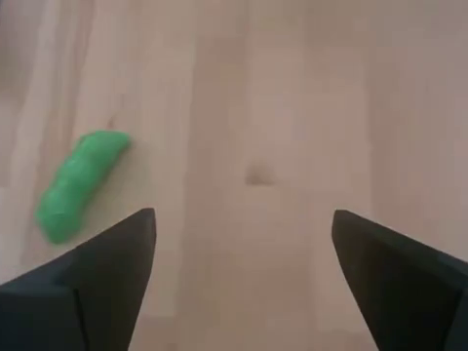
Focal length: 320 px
Query: open gripper how much for the green pod in centimetres? Leave out the unit.
Result: 2.8
Query: What is the real-world size of the green pod at its longest in centimetres? Leave out the unit.
Result: 8.5
